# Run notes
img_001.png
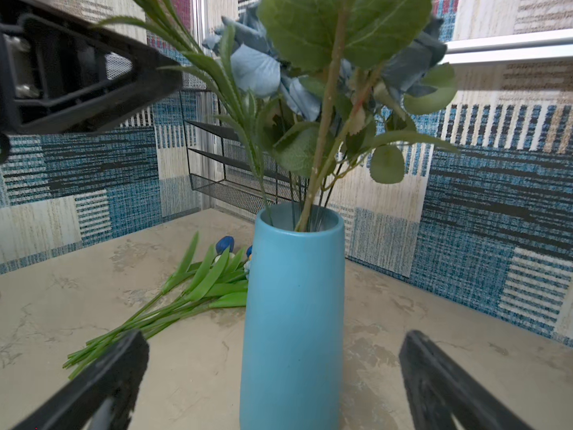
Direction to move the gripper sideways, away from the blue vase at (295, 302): left.
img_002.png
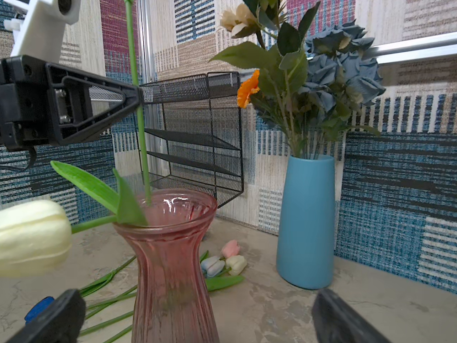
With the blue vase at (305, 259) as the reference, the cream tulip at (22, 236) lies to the left in the picture.
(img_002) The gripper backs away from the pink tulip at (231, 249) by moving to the left.
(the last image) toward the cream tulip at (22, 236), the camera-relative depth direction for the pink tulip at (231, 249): closer
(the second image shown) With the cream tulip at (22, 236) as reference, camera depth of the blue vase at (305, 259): farther.
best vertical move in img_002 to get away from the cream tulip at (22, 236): down
